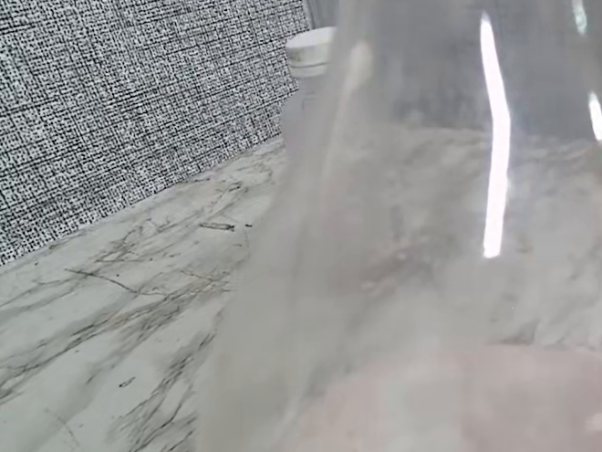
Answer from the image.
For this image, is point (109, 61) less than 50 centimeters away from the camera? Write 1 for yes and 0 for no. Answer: 0
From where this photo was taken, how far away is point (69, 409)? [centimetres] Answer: From the lens, point (69, 409) is about 41.9 centimeters away.
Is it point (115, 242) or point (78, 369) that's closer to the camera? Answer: In this photo, of point (115, 242) and point (78, 369), the one closer to the camera is point (78, 369).
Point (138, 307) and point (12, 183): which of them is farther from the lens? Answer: Comparing point (138, 307) with point (12, 183), the object at greater depth is point (12, 183).
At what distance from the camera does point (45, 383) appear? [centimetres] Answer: Judging by eye, point (45, 383) is 45.5 centimeters from the camera.
